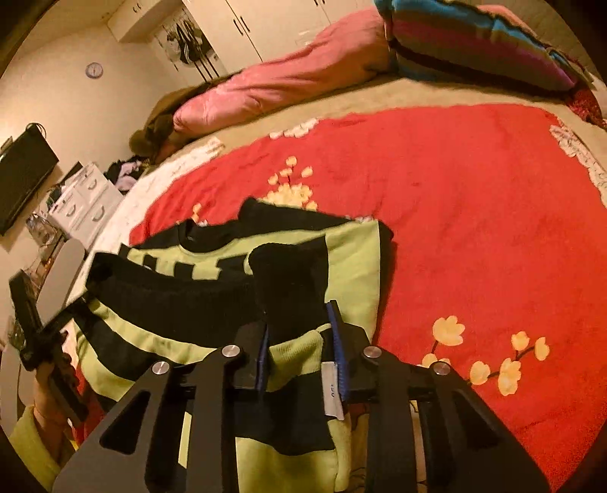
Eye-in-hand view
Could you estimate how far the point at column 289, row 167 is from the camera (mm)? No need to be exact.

The distance from the camera to the point at column 289, row 167 comes out to 316 mm.

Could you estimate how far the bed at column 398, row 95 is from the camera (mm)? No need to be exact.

The distance from the camera to the bed at column 398, row 95 comes out to 399 mm.

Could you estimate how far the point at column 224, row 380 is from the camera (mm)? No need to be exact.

The distance from the camera to the point at column 224, row 380 comes out to 63 mm.

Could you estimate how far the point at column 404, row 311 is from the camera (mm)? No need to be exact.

The distance from the camera to the point at column 404, row 311 comes out to 146 mm.

